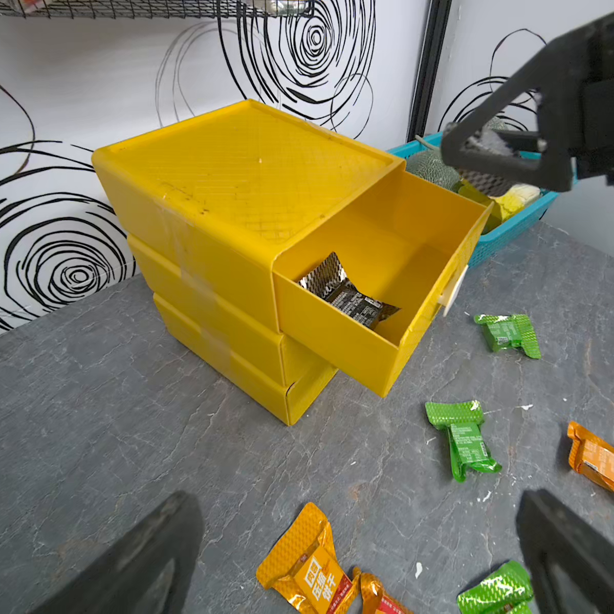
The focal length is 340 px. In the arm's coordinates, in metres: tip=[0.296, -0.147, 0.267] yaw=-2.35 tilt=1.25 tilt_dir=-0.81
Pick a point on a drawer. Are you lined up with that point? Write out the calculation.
Drawer: at (403, 235)
Spot straight below the gripper: (332, 613)
Error right in the picture ≈ 0.060 m
Error up in the picture ≈ 0.282 m
Picture right, in the arm's axes = (cos(yaw), sin(yaw)) = (cos(-2.35), sin(-2.35)) = (-0.703, -0.711)
Picture up, in the arm's axes = (-sin(yaw), cos(yaw)) = (0.711, -0.703)
Move = error right × picture right + error up × picture up = 0.060 × (-0.703, -0.711) + 0.282 × (0.711, -0.703) = (0.158, -0.241) m
Target = tip + move = (0.296, -0.147) + (0.158, -0.241) = (0.454, -0.388) m
Distance to move = √(0.158² + (-0.241)²) = 0.288 m
Lined up (within 0.02 m)? 0.288 ≥ 0.02, so no
